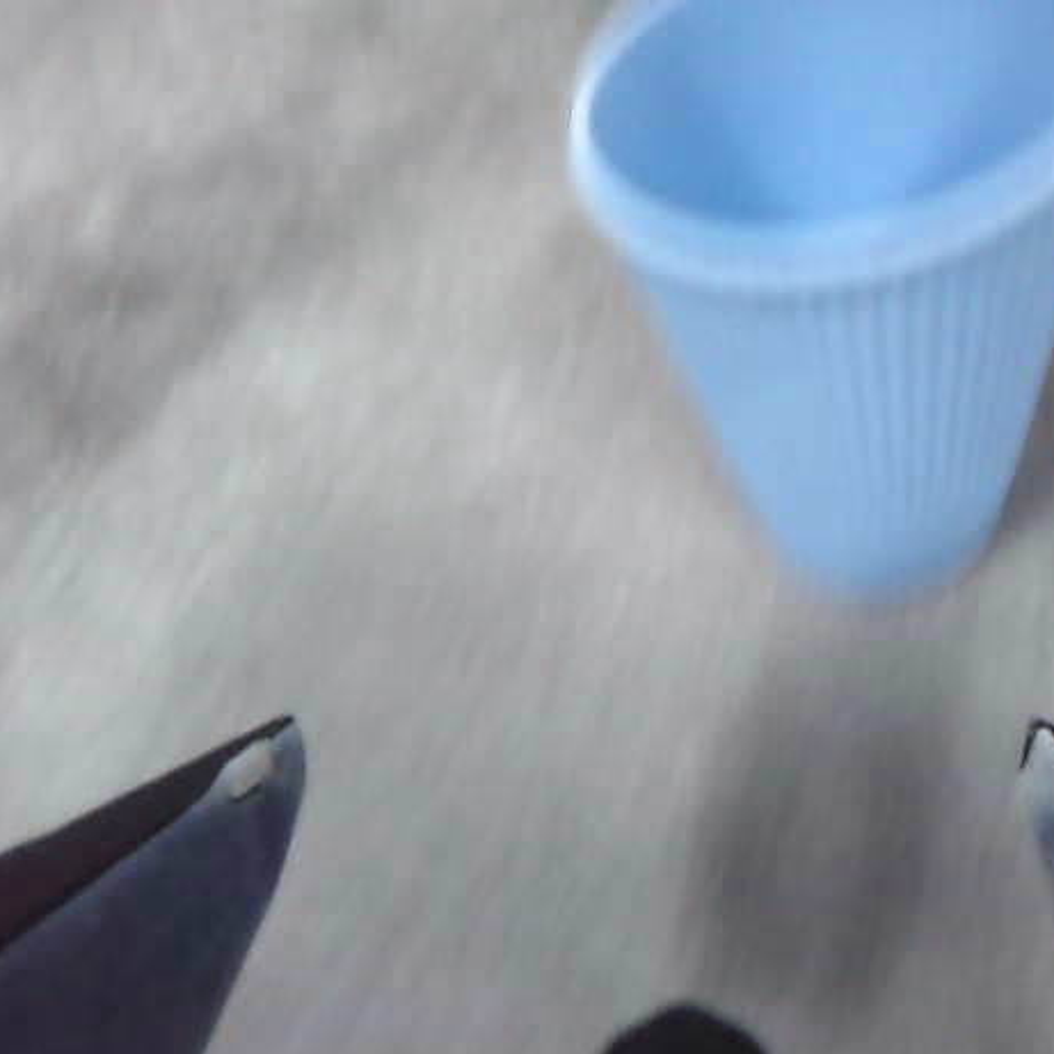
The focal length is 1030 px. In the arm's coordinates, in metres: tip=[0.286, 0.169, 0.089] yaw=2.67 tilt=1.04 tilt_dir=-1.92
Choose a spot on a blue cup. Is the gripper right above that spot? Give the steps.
Blue cup: pixel (844, 188)
Spot straight below the gripper: (744, 934)
Error right in the image ≈ 0.035 m
Error up in the image ≈ 0.123 m
Image right, in the arm's axes = (cos(yaw), sin(yaw)) = (cos(2.67), sin(2.67)) = (-0.891, 0.454)
Image up, in the arm's axes = (-sin(yaw), cos(yaw)) = (-0.454, -0.891)
Move = error right × image right + error up × image up = 0.035 × (-0.891, 0.454) + 0.123 × (-0.454, -0.891) = (-0.087, -0.094) m
Goal = tip + move = (0.286, 0.169) + (-0.087, -0.094) = (0.199, 0.075) m
Distance to move = √((-0.087)² + (-0.094)²) = 0.128 m
Lined up (within 0.02 m)? 0.128 ≥ 0.02, so no
